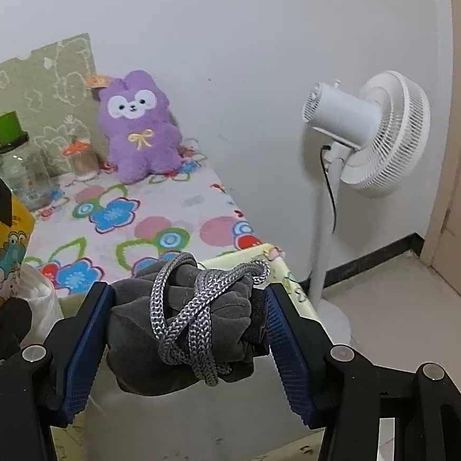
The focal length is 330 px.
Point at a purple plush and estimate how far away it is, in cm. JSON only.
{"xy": [135, 122], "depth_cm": 56.0}
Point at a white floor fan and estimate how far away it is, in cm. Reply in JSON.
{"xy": [379, 127], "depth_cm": 56.6}
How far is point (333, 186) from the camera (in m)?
0.682
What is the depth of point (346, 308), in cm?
106.8
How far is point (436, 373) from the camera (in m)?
0.056
